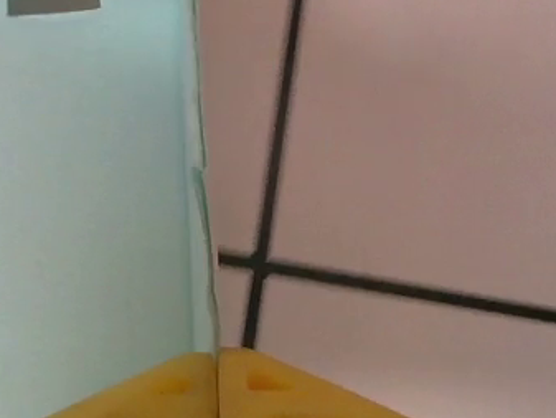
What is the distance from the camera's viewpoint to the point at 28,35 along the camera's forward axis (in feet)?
0.455

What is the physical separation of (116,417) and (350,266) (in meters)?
0.102

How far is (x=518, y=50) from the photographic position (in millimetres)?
188

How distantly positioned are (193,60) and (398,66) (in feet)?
0.194

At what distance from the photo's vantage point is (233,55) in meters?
0.165

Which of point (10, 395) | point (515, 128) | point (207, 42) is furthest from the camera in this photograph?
point (515, 128)

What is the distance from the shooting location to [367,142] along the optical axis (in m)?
0.172

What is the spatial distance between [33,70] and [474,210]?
11.7 cm

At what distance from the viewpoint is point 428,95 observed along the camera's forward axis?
0.179 meters

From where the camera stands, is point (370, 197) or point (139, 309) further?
point (370, 197)

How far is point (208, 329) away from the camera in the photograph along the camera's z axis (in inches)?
5.56

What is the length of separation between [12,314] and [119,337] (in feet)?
0.075

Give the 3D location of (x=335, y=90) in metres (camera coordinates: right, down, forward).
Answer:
(0.015, -0.031, 0.171)

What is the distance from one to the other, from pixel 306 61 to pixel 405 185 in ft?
0.135

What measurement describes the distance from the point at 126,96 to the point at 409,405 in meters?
0.102

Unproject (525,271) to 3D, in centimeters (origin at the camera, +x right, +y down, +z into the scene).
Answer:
(6.4, 1.6, 18.1)

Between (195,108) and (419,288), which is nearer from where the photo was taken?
(195,108)

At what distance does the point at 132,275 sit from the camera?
5.50 inches

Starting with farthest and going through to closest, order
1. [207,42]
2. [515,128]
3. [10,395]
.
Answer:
[515,128] → [207,42] → [10,395]

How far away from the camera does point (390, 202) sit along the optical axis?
0.173 meters

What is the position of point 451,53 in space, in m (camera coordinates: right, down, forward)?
(0.047, -0.043, 0.182)

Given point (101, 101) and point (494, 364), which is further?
point (494, 364)

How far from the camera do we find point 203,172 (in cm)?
14.7
